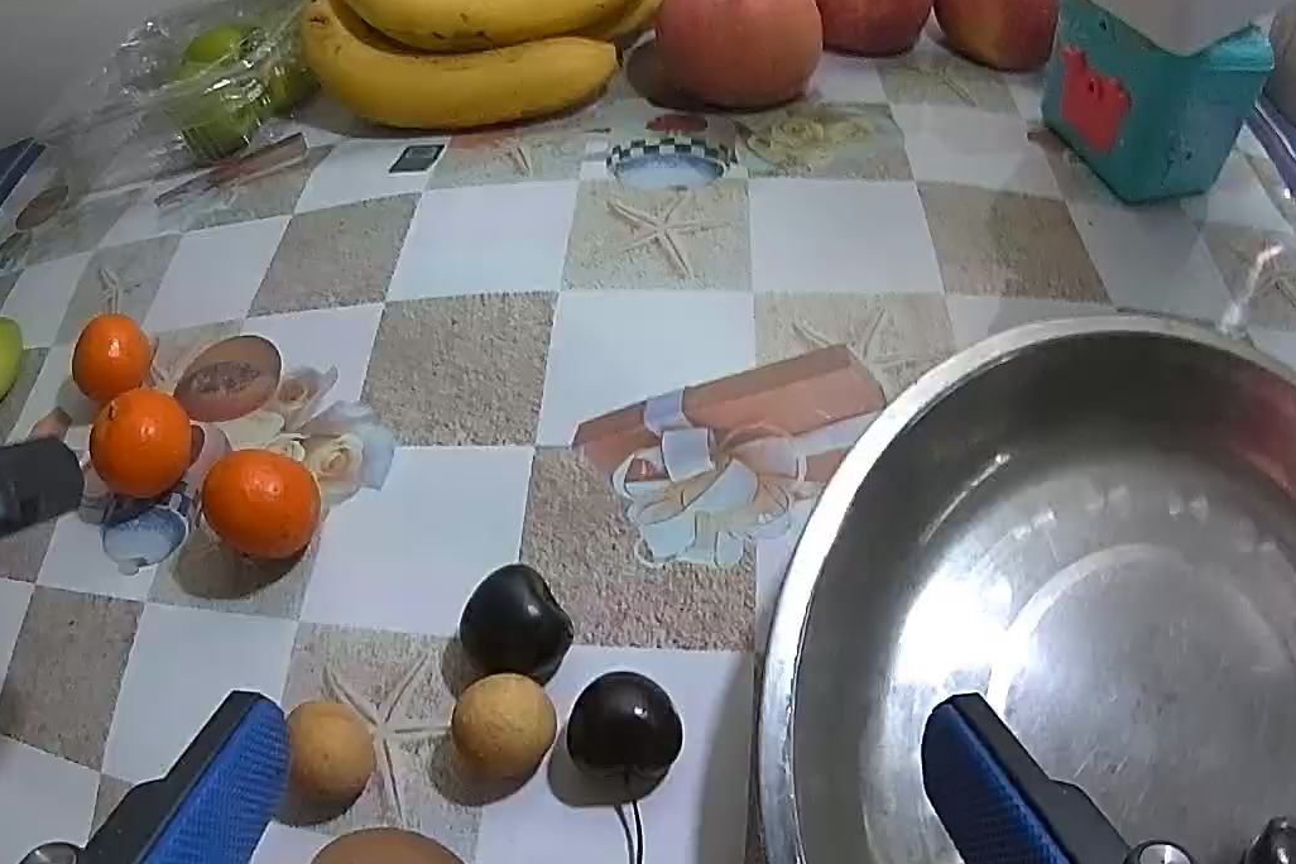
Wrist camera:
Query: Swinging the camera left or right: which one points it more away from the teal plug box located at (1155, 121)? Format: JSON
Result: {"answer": "left"}
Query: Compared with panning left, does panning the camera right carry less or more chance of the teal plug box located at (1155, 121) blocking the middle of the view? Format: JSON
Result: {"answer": "more"}
